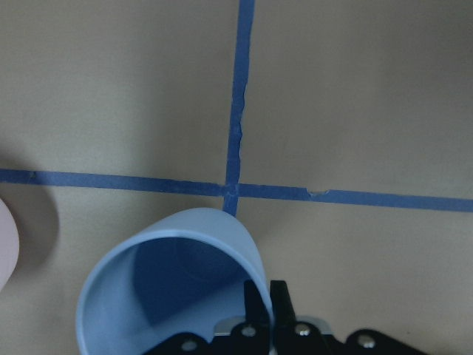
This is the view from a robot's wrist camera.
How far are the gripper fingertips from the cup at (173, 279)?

~8.4cm

